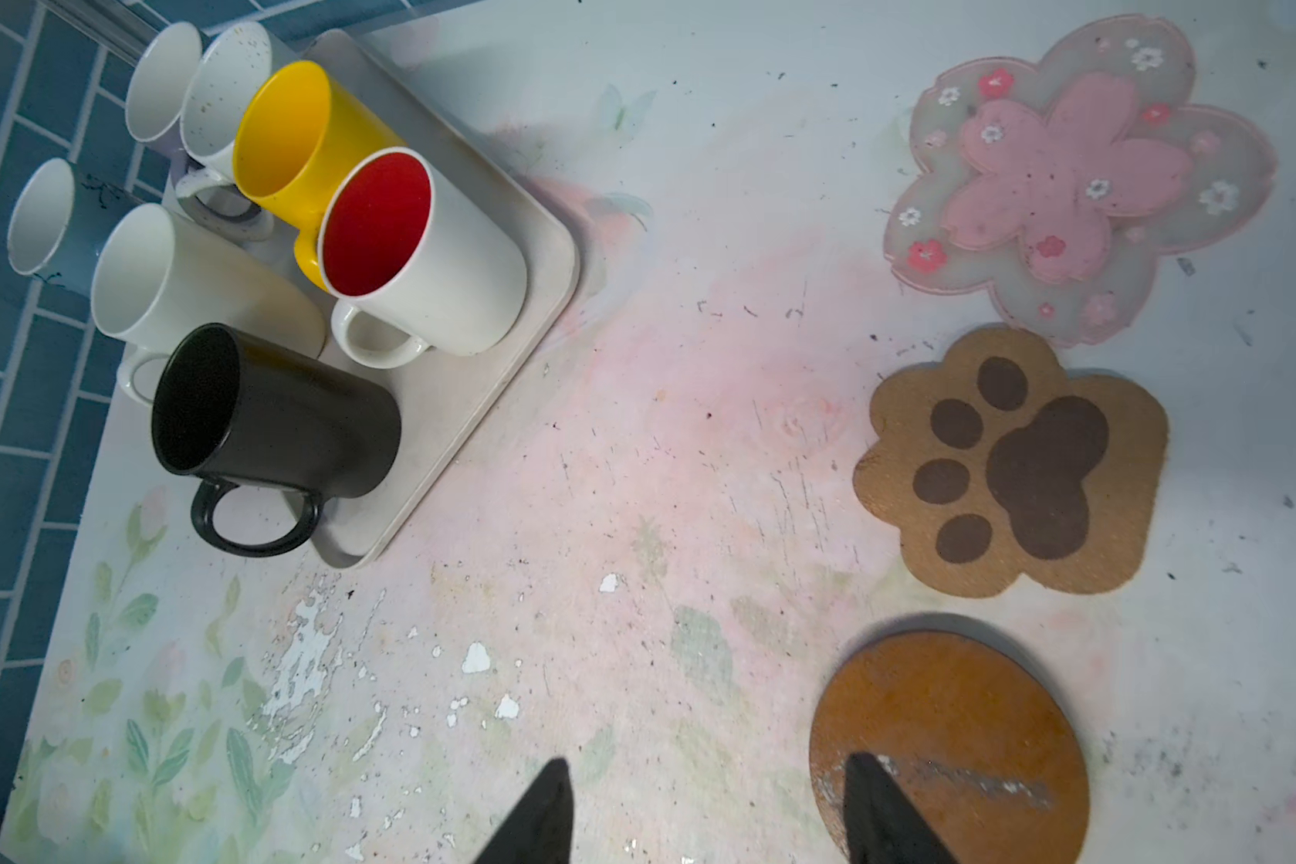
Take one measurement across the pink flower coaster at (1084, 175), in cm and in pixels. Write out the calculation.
True size ~ 14.8 cm
Edges: (961, 65), (1152, 283)
Size in the image = sqrt((1152 - 961)**2 + (283 - 65)**2) = 290 px
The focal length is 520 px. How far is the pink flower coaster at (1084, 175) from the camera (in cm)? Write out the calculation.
Depth = focal length * true size / size in the image = 520 * 14.8 / 290 = 26.5 cm
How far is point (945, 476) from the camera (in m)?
0.25
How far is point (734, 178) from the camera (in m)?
0.32
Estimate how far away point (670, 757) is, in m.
0.28
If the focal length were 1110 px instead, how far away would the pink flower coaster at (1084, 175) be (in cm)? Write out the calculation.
Depth = focal length * true size / size in the image = 1110 * 14.8 / 290 = 56.6 cm
